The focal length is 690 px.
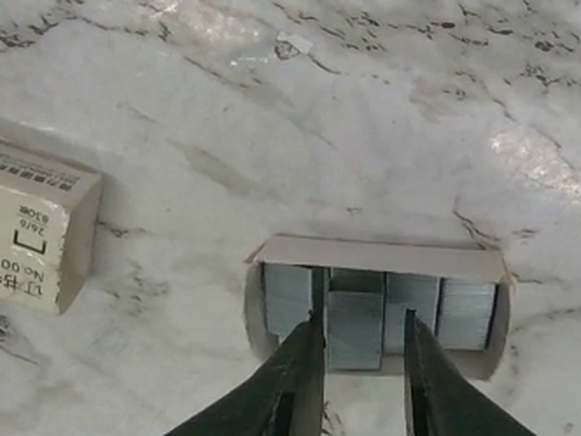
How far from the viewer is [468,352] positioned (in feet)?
0.532

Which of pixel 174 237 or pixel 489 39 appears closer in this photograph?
pixel 489 39

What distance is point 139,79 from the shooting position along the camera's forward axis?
0.149 m

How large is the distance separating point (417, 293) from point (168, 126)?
0.215 feet

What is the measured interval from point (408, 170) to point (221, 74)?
44 millimetres

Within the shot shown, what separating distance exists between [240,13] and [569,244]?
88mm

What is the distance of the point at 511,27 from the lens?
0.430 ft

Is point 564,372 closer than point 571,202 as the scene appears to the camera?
No

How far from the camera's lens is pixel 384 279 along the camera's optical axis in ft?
0.502

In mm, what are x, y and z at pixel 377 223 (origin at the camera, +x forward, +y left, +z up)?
(157, -20, -1)

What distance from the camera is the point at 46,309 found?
0.161m

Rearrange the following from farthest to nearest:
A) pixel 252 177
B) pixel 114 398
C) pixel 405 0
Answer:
1. pixel 114 398
2. pixel 252 177
3. pixel 405 0

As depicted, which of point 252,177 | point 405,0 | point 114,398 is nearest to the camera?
point 405,0

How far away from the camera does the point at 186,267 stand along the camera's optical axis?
0.560ft

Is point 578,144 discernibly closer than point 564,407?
Yes

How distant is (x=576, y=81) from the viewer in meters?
0.134

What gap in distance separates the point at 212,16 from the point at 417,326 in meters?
0.074

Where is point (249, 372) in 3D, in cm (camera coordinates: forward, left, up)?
(18.5, 1.1, -4.1)

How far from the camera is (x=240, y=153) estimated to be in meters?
0.154

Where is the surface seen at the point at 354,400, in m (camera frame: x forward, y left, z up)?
(0.184, -0.017, -0.049)

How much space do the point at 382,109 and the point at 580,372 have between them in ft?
0.287

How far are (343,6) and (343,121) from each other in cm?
2.4

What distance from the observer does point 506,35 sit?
13.2 centimetres
